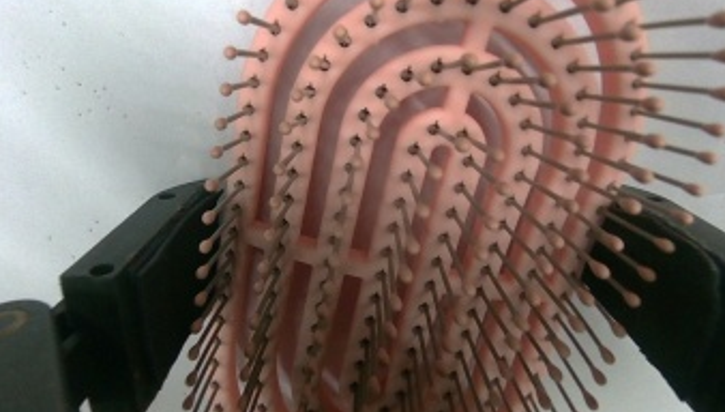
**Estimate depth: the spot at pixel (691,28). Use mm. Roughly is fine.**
83 mm

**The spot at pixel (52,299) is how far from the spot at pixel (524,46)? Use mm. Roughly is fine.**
110 mm

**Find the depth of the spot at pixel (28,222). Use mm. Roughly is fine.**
98 mm

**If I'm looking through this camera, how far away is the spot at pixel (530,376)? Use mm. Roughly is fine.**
87 mm

